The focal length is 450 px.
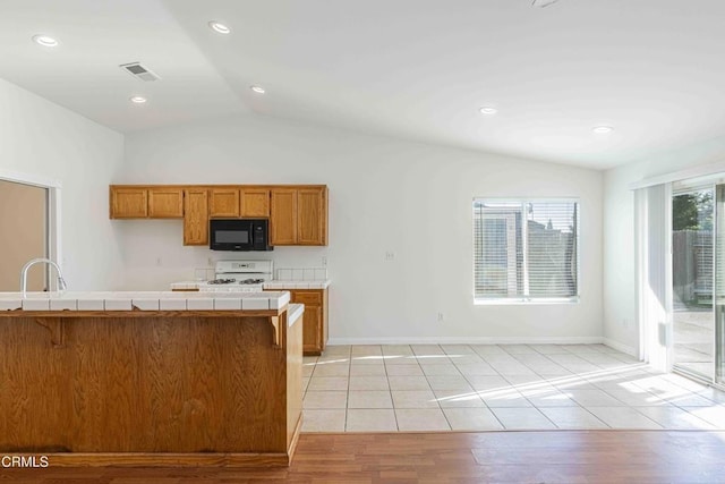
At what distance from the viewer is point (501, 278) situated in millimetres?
6062

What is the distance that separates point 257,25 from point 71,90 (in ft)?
7.77

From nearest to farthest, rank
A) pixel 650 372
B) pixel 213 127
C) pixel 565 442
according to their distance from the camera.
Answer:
pixel 565 442, pixel 650 372, pixel 213 127

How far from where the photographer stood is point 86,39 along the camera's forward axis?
338 centimetres

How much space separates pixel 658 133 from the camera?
4.11 m

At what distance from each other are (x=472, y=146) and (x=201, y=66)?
11.0 feet

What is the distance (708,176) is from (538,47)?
2553 millimetres

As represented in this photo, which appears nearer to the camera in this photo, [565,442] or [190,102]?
[565,442]

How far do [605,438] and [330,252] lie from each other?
3.76 m

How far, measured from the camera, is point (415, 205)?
19.6ft

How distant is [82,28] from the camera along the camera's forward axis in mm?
3227

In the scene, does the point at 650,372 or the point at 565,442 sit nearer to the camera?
the point at 565,442

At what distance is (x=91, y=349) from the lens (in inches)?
104

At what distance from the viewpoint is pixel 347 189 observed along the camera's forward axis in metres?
5.95

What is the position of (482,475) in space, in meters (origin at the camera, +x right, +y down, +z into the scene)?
(0.69, 1.34, 2.58)

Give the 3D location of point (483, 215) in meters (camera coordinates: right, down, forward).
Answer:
(1.63, -0.35, 6.05)

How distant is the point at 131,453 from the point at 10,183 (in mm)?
3263

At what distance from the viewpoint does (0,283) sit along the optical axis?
180 inches

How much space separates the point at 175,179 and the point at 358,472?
4.65 metres

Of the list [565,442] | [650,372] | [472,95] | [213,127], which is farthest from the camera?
[213,127]

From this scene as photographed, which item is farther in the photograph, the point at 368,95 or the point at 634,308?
the point at 634,308

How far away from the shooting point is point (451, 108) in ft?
14.3

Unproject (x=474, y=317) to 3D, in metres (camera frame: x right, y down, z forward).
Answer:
(1.49, 1.01, 5.99)
